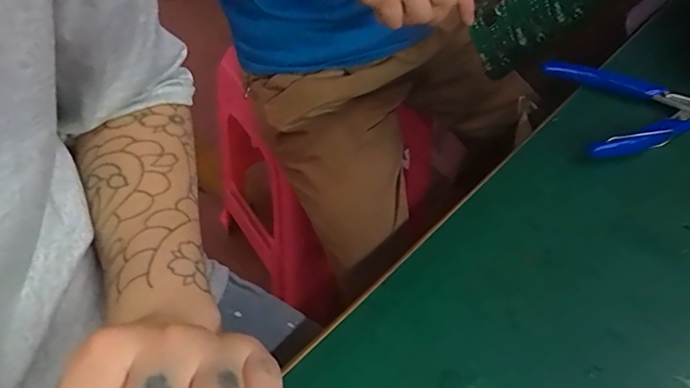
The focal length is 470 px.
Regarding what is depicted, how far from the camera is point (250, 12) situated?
57.4 centimetres

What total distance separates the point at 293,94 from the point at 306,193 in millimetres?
129

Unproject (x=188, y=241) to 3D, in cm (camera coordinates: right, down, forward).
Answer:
(-9.1, 2.8, 28.1)

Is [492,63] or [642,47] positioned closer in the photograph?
[492,63]

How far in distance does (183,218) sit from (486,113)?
53.8 centimetres

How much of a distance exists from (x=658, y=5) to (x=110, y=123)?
0.59 metres

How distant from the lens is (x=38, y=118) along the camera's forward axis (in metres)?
0.19

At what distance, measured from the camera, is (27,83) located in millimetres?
183

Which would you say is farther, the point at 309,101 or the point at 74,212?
the point at 309,101

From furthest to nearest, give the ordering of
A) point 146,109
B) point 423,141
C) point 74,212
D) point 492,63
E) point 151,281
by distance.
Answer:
1. point 423,141
2. point 492,63
3. point 146,109
4. point 74,212
5. point 151,281

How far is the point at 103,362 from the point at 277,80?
503mm

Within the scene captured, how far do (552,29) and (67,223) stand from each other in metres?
0.51

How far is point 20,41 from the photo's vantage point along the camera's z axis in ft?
0.58

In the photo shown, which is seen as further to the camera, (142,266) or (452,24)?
(452,24)

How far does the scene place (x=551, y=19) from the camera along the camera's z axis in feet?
1.72

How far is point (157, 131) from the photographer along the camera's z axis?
0.32 m

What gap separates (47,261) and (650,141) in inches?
14.03

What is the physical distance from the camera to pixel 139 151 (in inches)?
12.02

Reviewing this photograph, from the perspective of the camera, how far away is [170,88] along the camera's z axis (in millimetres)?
338

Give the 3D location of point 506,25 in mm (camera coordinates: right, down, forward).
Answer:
(174, -181, 501)

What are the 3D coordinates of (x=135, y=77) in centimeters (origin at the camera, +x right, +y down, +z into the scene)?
(-12.7, -7.1, 29.5)

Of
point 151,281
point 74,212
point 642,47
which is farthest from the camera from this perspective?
point 642,47

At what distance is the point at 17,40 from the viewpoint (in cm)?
17.5
